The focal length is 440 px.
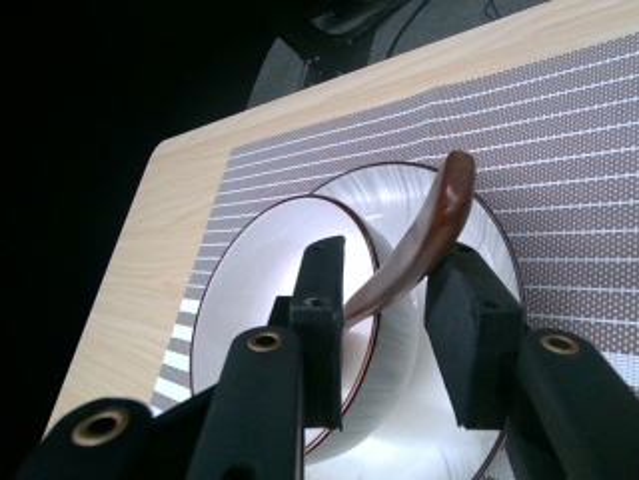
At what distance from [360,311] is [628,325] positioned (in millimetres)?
106

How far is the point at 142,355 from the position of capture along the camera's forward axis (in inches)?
15.95

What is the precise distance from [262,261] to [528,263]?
5.10 inches

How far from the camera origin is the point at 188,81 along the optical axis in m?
1.240

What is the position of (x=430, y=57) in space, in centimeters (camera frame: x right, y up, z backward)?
(7.5, 12.3, -28.7)

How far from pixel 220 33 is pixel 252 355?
4.861ft

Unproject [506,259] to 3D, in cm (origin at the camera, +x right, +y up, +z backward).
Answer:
(7.6, -0.8, -17.2)

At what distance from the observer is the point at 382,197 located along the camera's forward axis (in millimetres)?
246

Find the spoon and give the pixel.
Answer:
(426,235)

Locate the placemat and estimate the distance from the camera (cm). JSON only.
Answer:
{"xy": [620, 151], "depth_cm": 18.3}

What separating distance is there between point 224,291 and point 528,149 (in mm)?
171

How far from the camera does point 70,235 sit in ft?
2.975

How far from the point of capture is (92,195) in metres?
0.961

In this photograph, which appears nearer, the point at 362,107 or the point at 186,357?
the point at 362,107

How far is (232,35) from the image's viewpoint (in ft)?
4.609

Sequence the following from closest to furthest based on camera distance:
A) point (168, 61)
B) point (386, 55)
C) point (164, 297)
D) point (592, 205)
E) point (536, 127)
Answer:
point (592, 205) → point (536, 127) → point (164, 297) → point (168, 61) → point (386, 55)

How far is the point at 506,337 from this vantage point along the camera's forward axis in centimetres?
7.2

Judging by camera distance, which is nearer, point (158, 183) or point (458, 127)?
point (458, 127)

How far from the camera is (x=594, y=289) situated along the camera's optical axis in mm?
172
